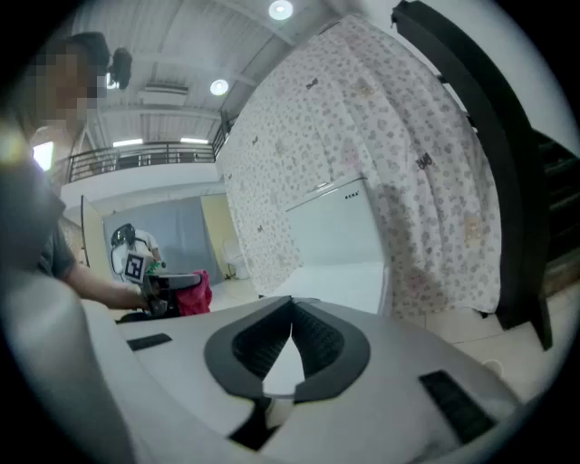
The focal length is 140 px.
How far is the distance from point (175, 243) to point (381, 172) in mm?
3026

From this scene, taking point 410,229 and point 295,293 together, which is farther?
point 410,229

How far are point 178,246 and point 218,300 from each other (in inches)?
50.99

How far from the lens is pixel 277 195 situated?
3.137 ft

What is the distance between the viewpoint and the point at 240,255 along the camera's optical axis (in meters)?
2.460

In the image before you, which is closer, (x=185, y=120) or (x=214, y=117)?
(x=185, y=120)

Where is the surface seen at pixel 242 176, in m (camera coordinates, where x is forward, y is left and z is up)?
(1.232, 0.473, 0.522)

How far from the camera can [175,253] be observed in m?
2.042

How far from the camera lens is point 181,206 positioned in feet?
7.368

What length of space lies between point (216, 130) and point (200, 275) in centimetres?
525.7

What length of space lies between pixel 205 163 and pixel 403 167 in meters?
4.422

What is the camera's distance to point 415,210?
1.466 feet

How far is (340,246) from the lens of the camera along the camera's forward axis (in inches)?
18.86

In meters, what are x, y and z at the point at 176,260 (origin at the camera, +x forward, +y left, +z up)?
(2.029, 2.099, -0.558)

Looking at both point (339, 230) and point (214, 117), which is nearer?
point (339, 230)

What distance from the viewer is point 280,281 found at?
118.7 centimetres

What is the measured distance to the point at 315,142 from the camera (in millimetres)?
673

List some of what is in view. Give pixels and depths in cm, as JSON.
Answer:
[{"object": "lid", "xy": [340, 280], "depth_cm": 37.7}]
